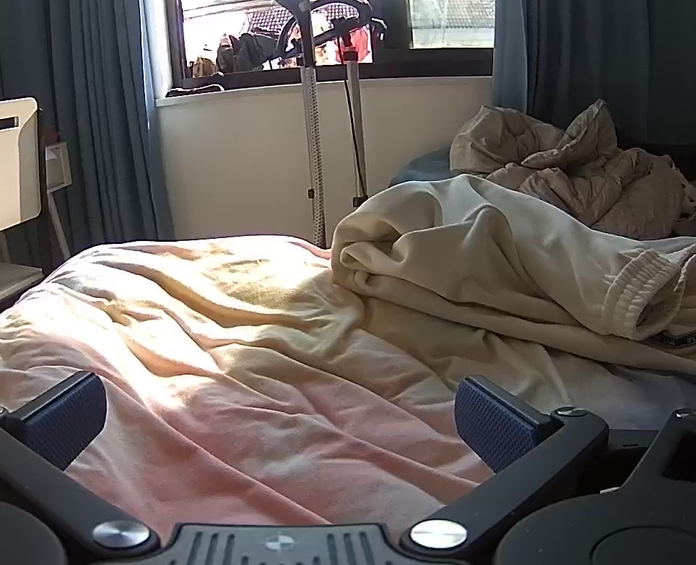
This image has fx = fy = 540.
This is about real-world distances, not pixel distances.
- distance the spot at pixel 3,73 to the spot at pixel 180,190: 2.8 feet
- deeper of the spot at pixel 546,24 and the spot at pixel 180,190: the spot at pixel 180,190
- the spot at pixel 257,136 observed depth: 5.9 feet
